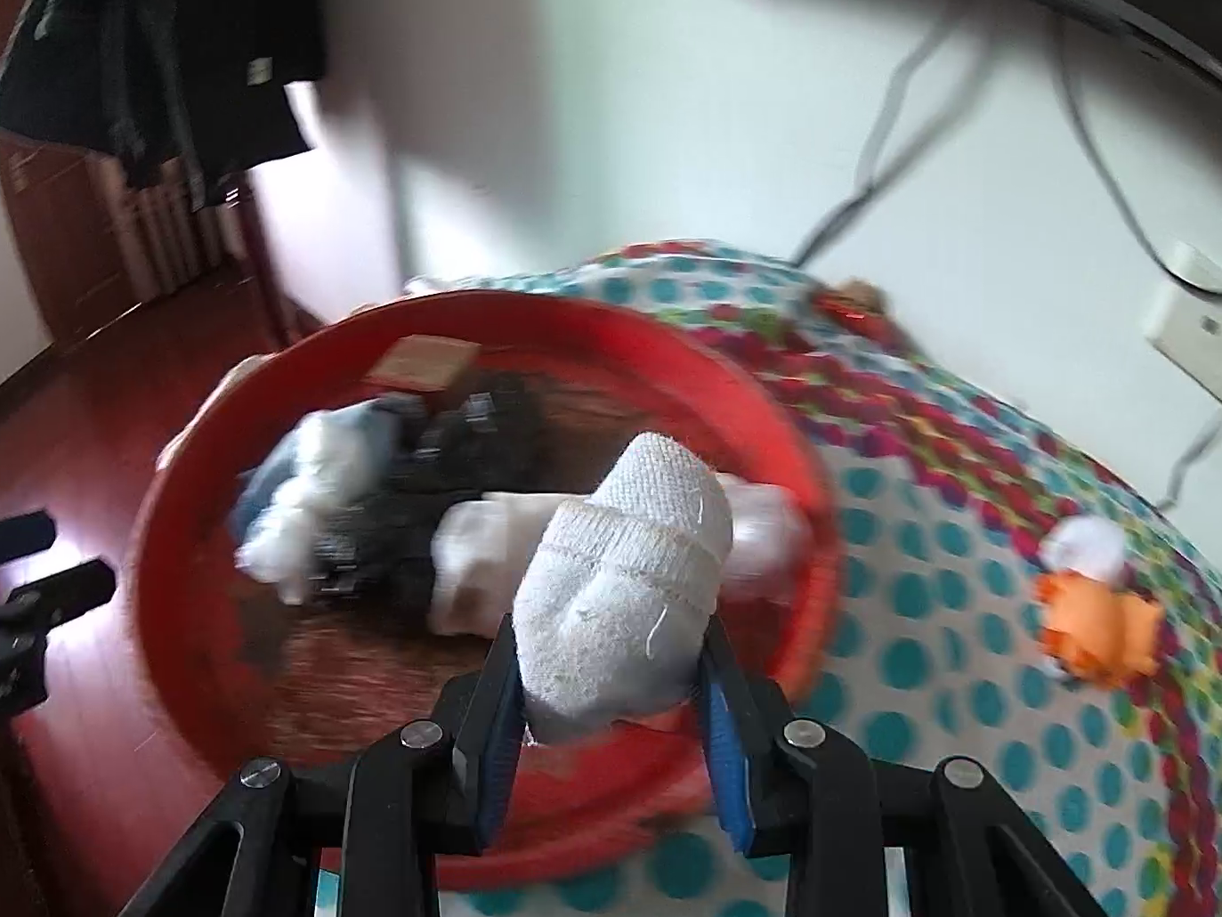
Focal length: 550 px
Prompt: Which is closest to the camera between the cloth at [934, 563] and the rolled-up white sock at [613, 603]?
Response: the rolled-up white sock

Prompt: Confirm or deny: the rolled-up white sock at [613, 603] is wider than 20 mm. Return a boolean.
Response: true

